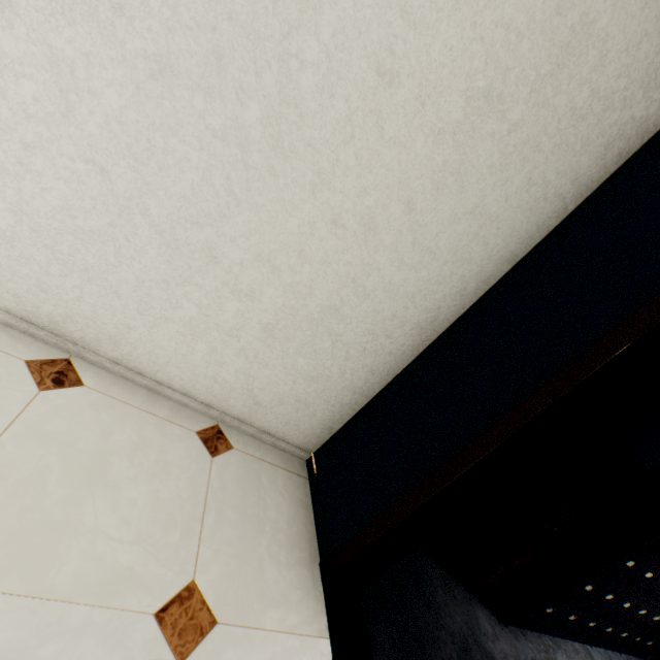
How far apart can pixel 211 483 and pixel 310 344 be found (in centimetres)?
79

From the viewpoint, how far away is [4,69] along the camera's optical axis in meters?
1.02

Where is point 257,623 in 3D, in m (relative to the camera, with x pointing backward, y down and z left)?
(-1.20, 1.07, 0.27)

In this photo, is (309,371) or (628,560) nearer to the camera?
(309,371)

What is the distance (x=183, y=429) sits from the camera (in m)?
1.62

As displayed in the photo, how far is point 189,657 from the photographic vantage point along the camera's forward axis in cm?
100

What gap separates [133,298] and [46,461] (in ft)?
2.20

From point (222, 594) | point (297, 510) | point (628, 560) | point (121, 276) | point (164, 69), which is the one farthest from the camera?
point (628, 560)

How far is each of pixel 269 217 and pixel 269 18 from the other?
62 centimetres

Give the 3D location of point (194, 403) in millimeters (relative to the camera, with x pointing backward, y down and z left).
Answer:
(-1743, 389, 716)

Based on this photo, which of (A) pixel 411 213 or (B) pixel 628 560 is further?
(B) pixel 628 560

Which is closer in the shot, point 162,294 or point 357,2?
point 357,2

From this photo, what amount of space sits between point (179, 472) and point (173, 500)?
0.13m

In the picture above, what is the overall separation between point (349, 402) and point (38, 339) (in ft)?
4.99

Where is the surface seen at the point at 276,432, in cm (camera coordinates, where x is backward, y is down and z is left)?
(-197, 61, 32)

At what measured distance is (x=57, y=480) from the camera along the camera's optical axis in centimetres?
110

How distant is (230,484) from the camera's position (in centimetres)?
157

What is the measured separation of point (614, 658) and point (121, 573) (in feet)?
15.2

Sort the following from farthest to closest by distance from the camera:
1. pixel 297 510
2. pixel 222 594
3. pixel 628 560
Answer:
pixel 628 560 → pixel 297 510 → pixel 222 594

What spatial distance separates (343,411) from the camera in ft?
6.50

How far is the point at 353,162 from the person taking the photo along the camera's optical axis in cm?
132

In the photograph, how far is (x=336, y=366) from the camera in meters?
1.81

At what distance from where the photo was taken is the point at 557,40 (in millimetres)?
1243
